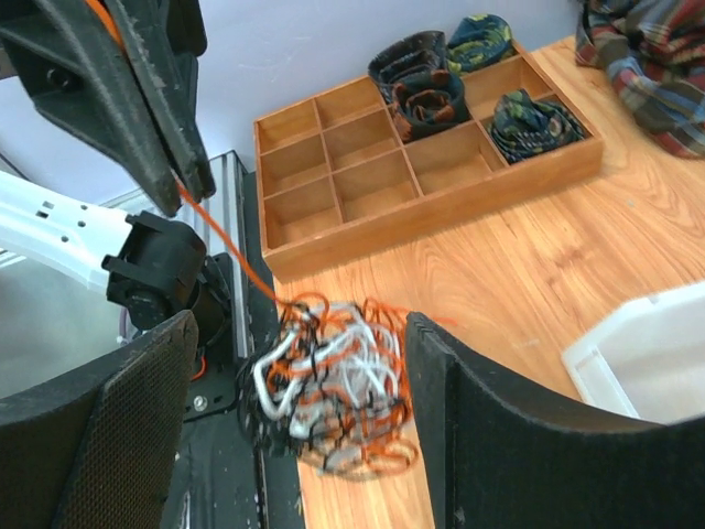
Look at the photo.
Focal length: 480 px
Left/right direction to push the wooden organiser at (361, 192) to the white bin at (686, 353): right.
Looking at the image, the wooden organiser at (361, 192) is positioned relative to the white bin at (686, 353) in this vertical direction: up.
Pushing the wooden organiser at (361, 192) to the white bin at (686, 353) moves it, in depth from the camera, closer
